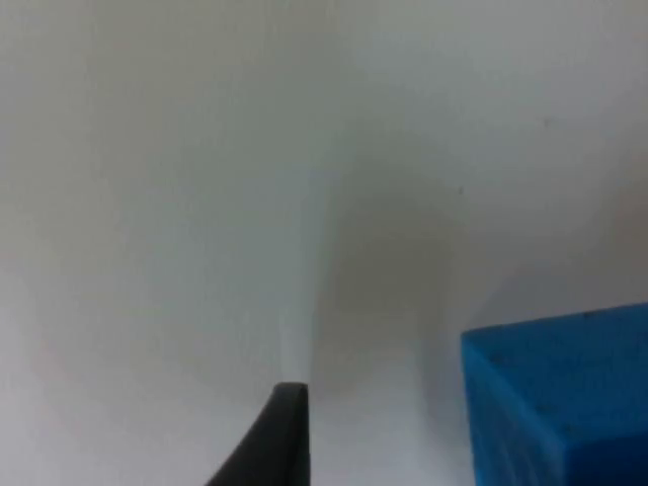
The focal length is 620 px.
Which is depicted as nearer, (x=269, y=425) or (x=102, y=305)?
(x=269, y=425)

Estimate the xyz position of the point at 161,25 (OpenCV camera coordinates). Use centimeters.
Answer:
(-3.4, -4.6, 12.7)

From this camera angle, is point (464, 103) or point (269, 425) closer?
point (269, 425)

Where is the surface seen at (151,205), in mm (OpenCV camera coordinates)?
(-38, -11, 133)

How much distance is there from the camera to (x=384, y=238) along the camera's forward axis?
5.45 inches

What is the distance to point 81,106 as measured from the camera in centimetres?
12.8

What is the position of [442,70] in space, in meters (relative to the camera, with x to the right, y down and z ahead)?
(0.025, -0.039, 0.134)

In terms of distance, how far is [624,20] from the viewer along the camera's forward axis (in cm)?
13.6

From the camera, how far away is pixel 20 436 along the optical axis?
0.14m

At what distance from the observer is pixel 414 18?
0.13 m

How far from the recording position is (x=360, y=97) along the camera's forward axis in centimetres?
13.3

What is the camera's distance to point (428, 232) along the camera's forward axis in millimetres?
139

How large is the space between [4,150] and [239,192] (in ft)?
0.16

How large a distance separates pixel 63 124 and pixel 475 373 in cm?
10.1

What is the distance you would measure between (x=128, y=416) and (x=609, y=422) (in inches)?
3.88

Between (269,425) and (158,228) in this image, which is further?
(158,228)

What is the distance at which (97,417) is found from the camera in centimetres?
13.9

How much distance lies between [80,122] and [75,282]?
3.4 cm

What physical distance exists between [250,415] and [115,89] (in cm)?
7.7

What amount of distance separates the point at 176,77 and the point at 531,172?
0.08 m

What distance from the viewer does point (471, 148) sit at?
0.14 m
